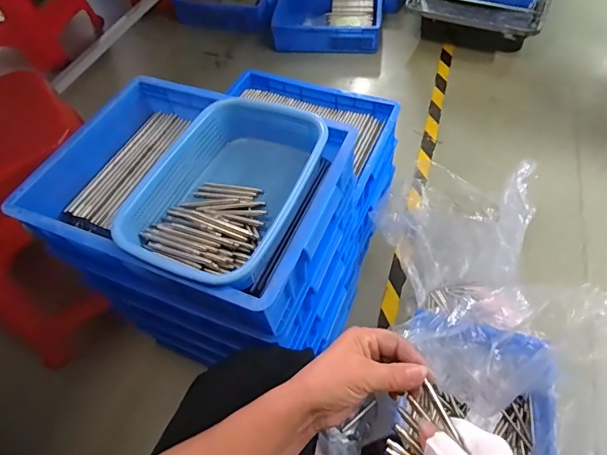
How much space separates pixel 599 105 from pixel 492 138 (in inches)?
14.69

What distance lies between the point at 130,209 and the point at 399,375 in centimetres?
38.6

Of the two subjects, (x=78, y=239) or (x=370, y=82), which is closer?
(x=78, y=239)

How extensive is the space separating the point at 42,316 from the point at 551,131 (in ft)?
4.678

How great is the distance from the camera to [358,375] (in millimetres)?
374

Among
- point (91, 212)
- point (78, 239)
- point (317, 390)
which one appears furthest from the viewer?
point (91, 212)

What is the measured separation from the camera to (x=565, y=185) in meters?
1.097

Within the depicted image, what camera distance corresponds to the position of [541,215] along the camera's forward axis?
1.044 metres

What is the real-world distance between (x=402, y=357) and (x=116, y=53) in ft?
5.251

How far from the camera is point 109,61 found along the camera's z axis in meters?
1.556

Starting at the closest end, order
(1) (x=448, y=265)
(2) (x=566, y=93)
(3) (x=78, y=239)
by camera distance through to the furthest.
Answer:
(3) (x=78, y=239)
(1) (x=448, y=265)
(2) (x=566, y=93)

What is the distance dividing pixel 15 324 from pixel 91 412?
0.242 meters

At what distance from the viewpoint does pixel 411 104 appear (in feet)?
4.367

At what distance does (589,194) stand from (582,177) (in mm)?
61

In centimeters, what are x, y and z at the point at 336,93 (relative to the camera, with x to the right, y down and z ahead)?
(7.9, -31.9, 97.8)

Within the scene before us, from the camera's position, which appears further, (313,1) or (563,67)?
(313,1)

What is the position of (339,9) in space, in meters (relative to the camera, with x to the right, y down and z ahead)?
(0.140, -0.845, 1.576)

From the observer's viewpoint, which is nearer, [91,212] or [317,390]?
[317,390]

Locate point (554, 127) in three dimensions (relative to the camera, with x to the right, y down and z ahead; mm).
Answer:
(773, -307, 1240)

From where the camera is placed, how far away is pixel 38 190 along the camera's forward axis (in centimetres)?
60.7

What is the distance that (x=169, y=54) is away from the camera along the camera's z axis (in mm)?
1692

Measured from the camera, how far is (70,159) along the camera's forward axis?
639 millimetres

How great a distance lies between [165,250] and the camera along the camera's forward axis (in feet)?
1.784
